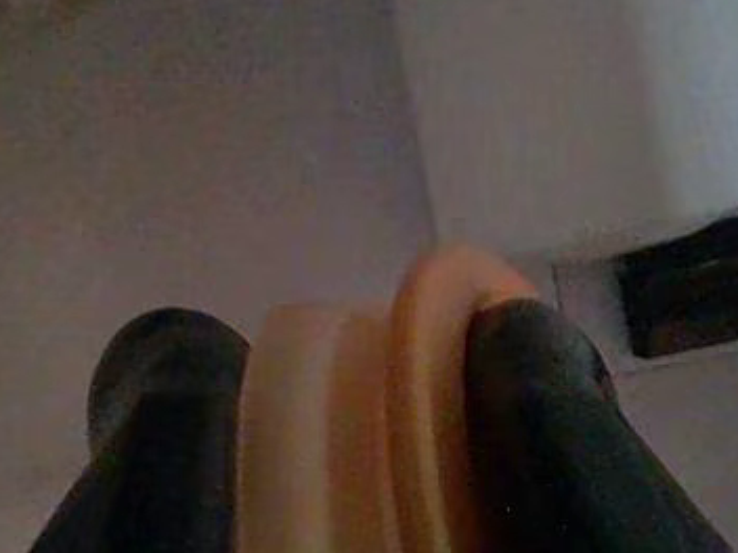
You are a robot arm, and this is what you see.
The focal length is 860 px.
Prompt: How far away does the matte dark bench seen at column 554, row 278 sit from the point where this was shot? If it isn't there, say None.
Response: None

Prompt: the depth at point column 344, row 59?
Response: 0.574 m

Prompt: At which pixel can you see the orange round-lidded container, and how far away, in metres? If it isn't there, say None.
Response: column 346, row 531, 0.070 m

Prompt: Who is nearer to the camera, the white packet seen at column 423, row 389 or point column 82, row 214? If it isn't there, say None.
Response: None

